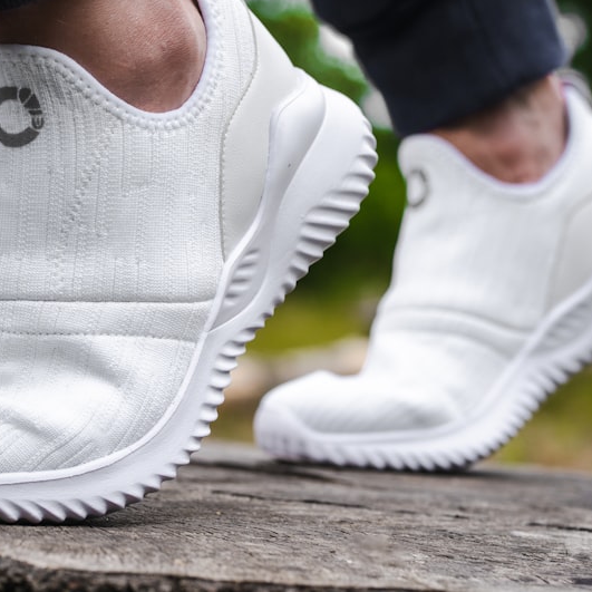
### Camera-to-white sneaker at (112, 280) range?
664mm

### What is the depth value of the shoe sole at (235, 317)?
703mm

### Compute the depth of the ribbed pant cuff at (464, 47) in camera coordinates.
910mm

